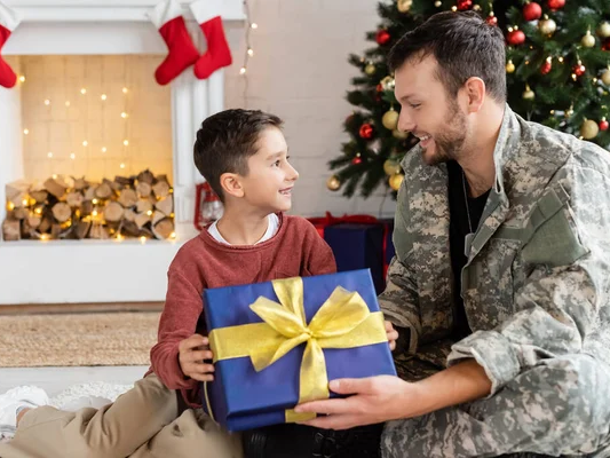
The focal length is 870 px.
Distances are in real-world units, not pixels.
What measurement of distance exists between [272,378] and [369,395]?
0.17 meters

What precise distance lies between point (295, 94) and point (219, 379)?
2.66 metres

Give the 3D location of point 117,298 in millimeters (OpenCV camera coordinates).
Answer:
(-828, 305, 3844)

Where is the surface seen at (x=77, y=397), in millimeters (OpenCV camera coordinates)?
(-656, 486, 2513)

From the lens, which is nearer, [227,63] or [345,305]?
[345,305]

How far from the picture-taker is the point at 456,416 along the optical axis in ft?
5.29

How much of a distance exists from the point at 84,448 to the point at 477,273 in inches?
37.7

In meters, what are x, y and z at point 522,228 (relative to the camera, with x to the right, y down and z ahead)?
(0.43, 0.00, 1.72)

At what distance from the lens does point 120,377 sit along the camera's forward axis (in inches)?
116

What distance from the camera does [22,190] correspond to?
3.96 meters

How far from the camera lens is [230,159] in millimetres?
1973

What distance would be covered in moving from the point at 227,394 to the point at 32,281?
2.52 meters

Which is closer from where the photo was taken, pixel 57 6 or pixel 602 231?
pixel 602 231

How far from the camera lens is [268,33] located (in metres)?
4.04

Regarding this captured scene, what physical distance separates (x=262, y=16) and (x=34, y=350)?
1824 mm

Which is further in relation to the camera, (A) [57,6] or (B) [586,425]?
(A) [57,6]

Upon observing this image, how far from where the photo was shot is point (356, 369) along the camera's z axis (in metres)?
1.59

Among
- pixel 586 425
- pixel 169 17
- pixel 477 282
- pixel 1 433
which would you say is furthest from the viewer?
pixel 169 17

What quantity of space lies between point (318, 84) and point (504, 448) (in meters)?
2.74

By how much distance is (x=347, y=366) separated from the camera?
62.6 inches

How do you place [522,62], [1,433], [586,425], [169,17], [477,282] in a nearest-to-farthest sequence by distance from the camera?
[586,425] < [477,282] < [1,433] < [522,62] < [169,17]

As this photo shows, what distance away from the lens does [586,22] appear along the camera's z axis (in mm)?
3119

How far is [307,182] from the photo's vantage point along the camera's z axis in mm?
4117
